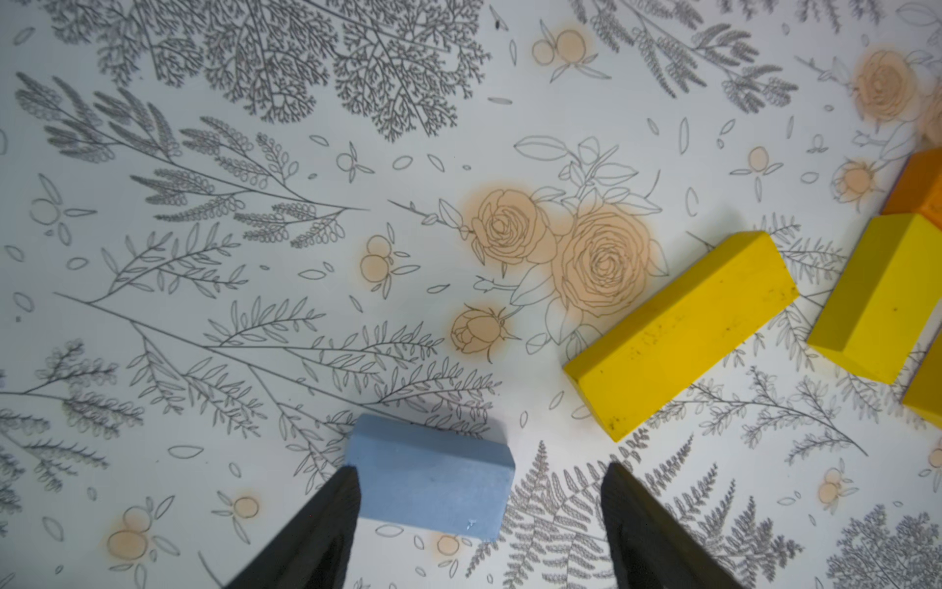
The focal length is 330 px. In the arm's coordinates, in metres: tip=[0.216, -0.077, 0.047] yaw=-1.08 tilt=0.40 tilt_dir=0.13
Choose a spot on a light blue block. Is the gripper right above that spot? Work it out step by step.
Light blue block: at (432, 479)
Going straight down, the gripper lands at: (461, 418)
Gap right in the image ≈ -0.012 m
Gap up in the image ≈ -0.014 m
Image right, in the arm's axes = (cos(yaw), sin(yaw)) = (cos(-1.08), sin(-1.08)) = (0.471, -0.882)
Image up, in the arm's axes = (-sin(yaw), cos(yaw)) = (0.882, 0.471)
Move = gap right × image right + gap up × image up = -0.012 × (0.471, -0.882) + (-0.014) × (0.882, 0.471) = (-0.018, 0.004) m
Target = tip + move = (0.216, -0.077) + (-0.018, 0.004) = (0.198, -0.073) m
Distance to move = √((-0.018)² + 0.004²) = 0.018 m
Lined up (within 0.02 m)? 0.018 < 0.02, so yes
